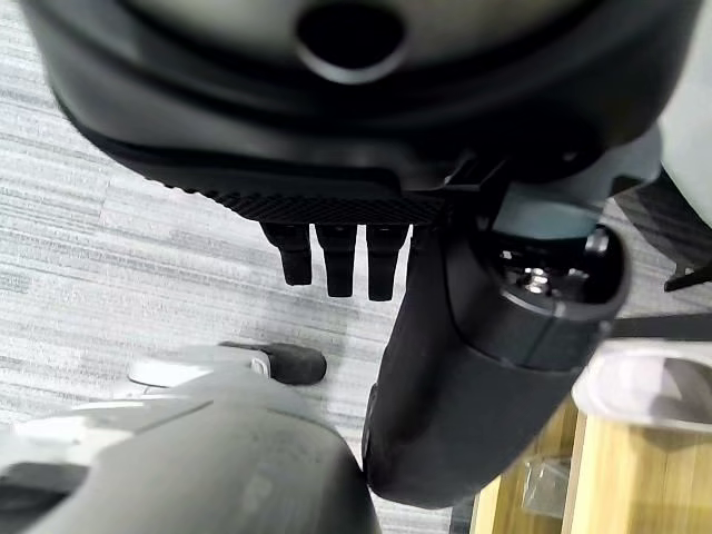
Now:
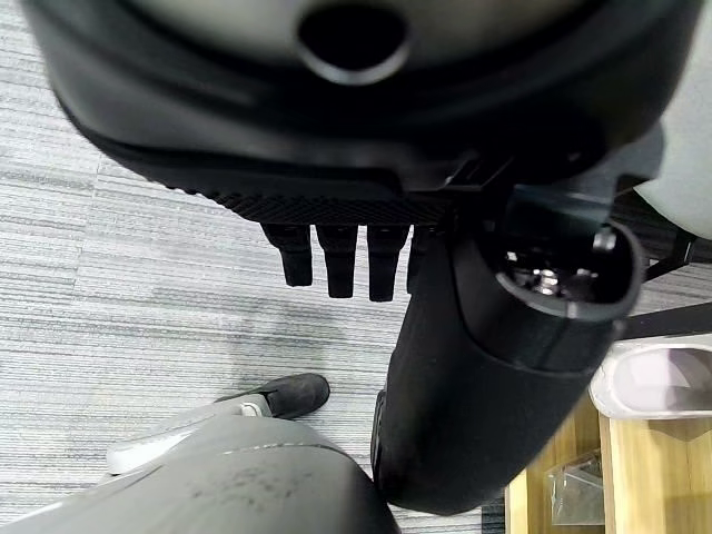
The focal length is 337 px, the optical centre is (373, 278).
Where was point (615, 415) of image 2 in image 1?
[593, 414]
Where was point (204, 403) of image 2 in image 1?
[206, 344]
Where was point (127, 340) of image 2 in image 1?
[142, 276]
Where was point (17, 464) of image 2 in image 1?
[35, 372]
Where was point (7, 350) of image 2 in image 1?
[35, 269]
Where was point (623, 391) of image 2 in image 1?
[607, 391]
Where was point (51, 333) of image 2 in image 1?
[75, 259]
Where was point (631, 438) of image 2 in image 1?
[607, 441]
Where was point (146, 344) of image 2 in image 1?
[159, 281]
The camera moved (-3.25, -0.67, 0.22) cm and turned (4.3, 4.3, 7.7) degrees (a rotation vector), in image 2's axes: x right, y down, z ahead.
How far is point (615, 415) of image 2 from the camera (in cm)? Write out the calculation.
Match in image 1: (593, 414)
Lens distortion: small
Without the rotation = (593, 414) rotated by (-4.3, -4.3, -7.7) degrees = (582, 408)
Shift in x = 582 - 615 = -33 px
Pixels from centre = 582 - 373 = 209 px
Depth = (focal length · move right - pixels from centre · move ahead) / shift = (337 · (-3.25) - 209 · 0.22) / (-33) = (-1095.25 - 45.98) / (-33) = -1141.23 / (-33) = 34.6 cm
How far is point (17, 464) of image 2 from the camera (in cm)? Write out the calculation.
Match in image 1: (35, 372)
Lens distortion: too large to triangulate
Estimated depth ≈ 44.0 cm
